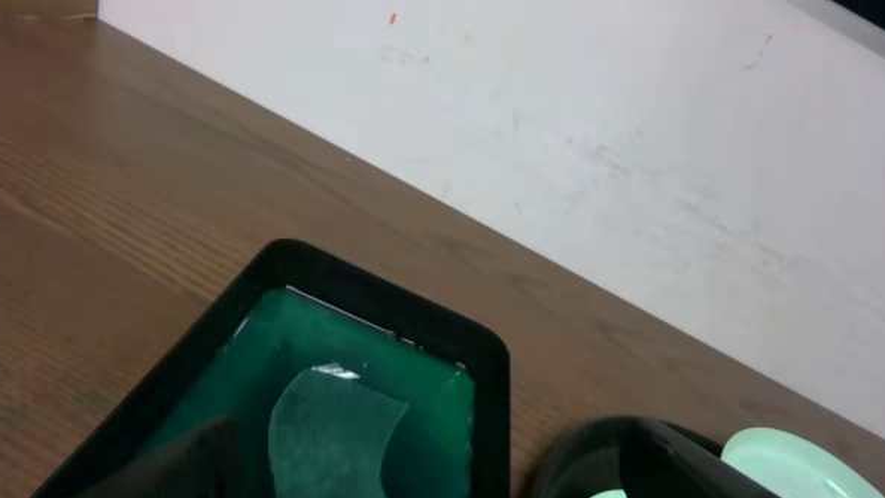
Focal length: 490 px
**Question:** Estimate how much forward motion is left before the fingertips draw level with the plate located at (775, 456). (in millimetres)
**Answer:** Roughly 225 mm

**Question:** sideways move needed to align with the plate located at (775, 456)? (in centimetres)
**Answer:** 29.1 cm right

